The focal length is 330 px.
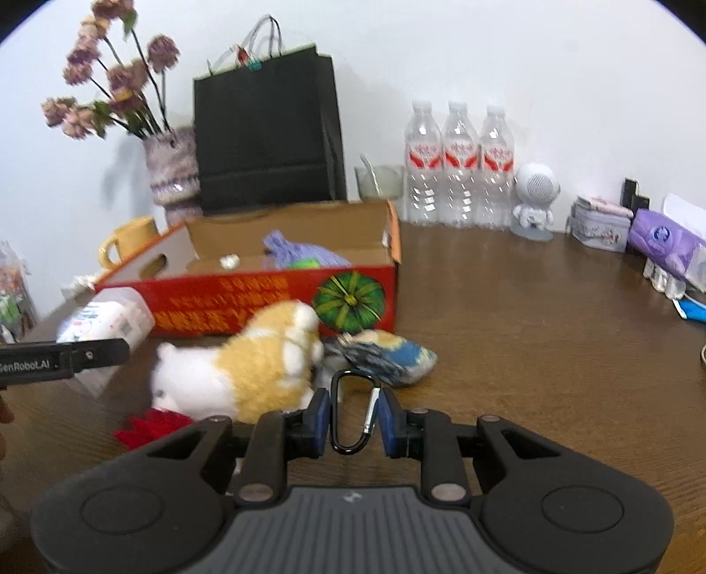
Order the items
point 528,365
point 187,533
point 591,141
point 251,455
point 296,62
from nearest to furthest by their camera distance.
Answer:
point 187,533, point 251,455, point 528,365, point 296,62, point 591,141

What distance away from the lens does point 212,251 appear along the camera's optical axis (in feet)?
1.602

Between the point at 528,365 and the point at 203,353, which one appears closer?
the point at 203,353

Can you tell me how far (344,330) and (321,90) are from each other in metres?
0.370

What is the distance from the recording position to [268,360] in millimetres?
185

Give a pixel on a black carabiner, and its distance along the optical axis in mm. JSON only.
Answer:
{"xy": [355, 413], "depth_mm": 217}

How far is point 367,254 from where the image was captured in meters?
0.450

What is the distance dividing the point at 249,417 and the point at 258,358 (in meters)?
0.037

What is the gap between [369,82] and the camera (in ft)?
1.562

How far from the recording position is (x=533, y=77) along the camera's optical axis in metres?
0.398

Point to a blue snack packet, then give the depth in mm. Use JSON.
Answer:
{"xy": [388, 355], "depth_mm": 231}

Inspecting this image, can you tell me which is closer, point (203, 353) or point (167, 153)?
point (203, 353)

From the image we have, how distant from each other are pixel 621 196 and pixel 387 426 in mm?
695

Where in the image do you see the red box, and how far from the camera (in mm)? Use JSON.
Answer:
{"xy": [247, 300], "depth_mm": 271}

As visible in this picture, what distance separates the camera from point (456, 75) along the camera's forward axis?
436mm

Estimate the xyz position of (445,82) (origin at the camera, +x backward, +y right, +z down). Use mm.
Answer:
(-449, 159, -410)

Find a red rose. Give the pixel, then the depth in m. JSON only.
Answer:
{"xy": [147, 428], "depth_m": 0.153}

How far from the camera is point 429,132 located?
0.471 metres

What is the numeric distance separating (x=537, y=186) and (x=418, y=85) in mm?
268

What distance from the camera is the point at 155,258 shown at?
394 mm

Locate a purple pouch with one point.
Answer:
(295, 254)

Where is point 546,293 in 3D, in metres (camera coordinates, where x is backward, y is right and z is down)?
(-0.336, 0.224, -0.028)
